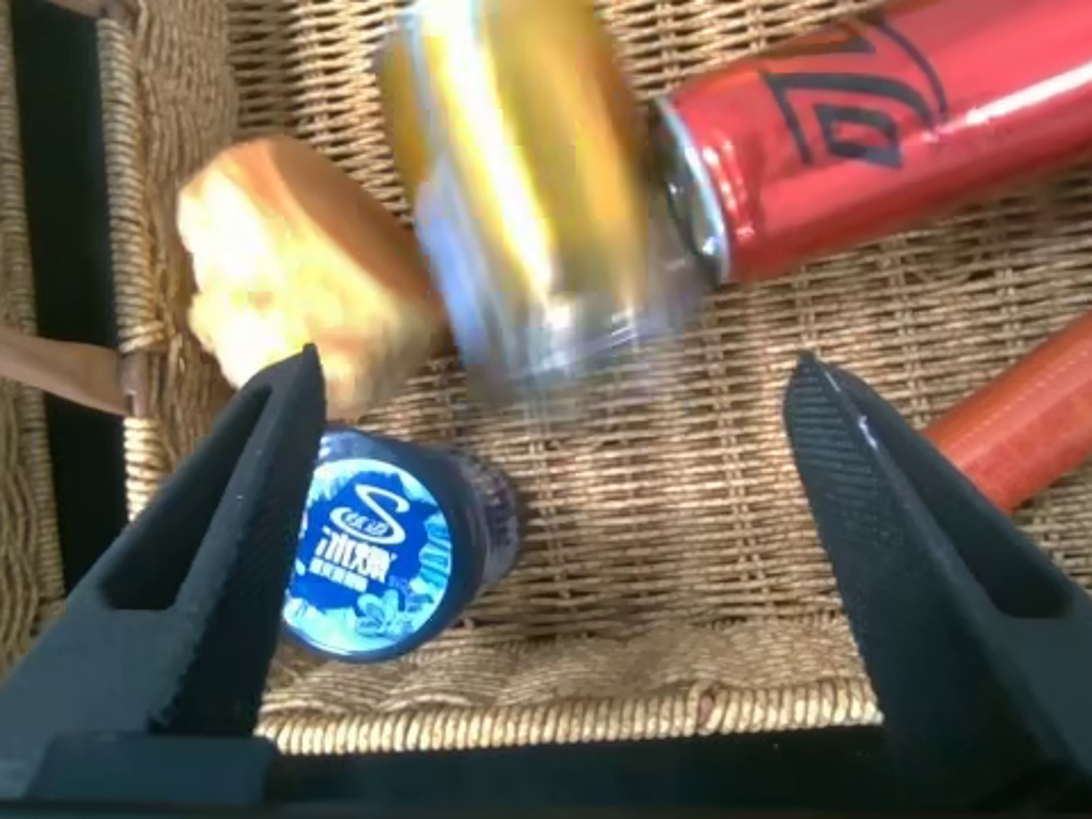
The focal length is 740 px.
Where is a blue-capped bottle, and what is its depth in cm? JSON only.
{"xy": [408, 524], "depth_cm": 15.6}
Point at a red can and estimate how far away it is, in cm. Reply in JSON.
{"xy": [940, 98], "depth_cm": 17.3}
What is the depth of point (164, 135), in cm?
20.9
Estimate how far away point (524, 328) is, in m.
0.184
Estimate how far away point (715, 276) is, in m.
0.190
